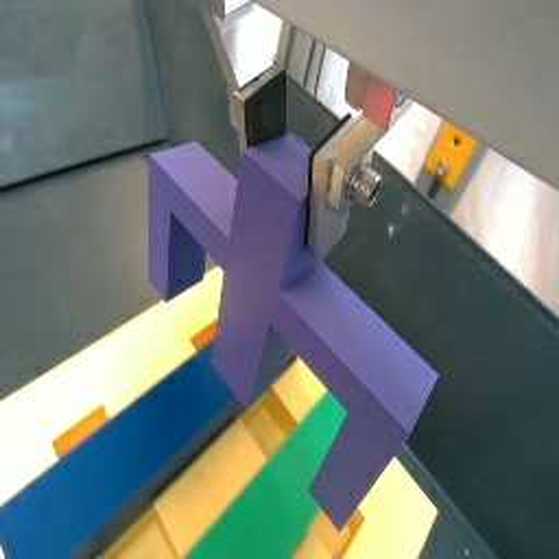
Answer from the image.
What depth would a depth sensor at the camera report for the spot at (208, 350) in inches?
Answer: 9.4 inches.
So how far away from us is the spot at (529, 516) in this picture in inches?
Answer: 10.7 inches.
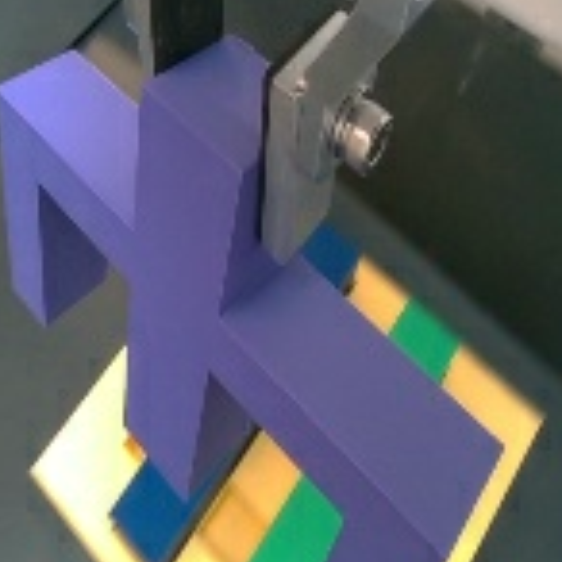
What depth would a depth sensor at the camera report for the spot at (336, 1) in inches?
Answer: 17.8 inches.
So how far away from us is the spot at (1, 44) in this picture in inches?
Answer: 20.2 inches.
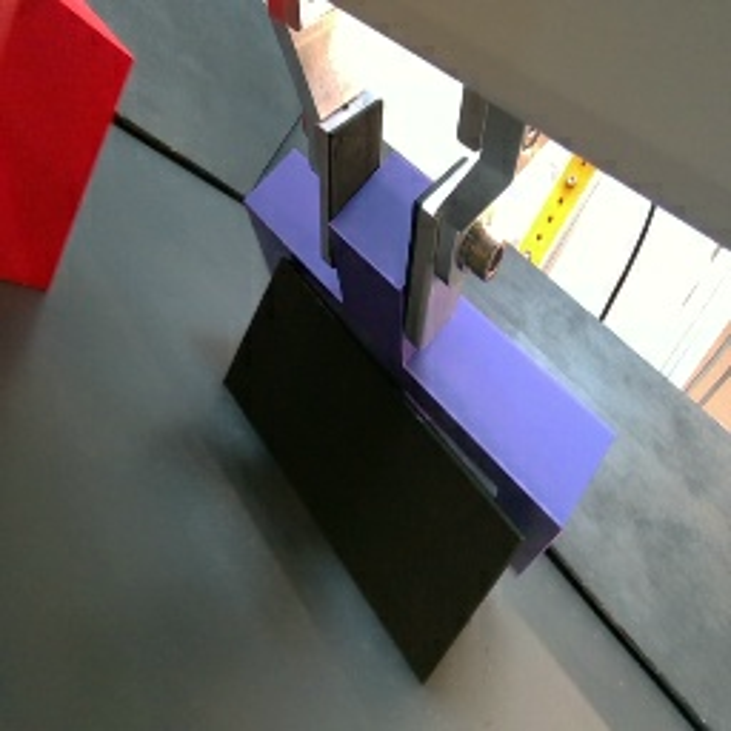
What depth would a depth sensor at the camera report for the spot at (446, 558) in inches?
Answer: 5.5 inches.
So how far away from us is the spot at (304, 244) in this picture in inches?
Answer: 7.2 inches.
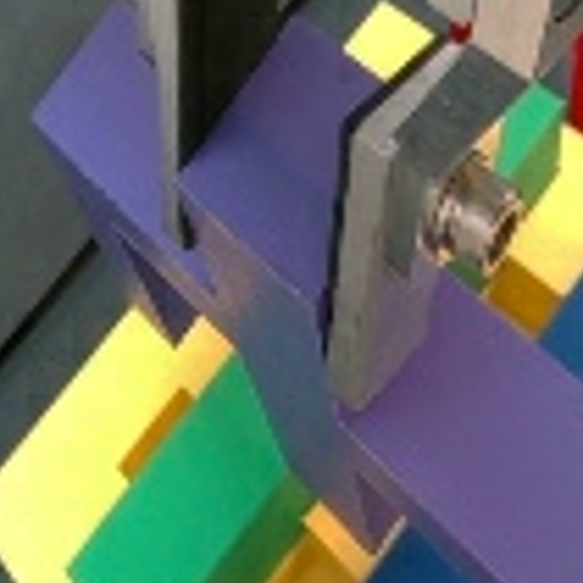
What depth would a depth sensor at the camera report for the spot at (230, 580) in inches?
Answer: 10.5 inches.
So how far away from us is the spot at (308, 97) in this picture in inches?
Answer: 6.3 inches.
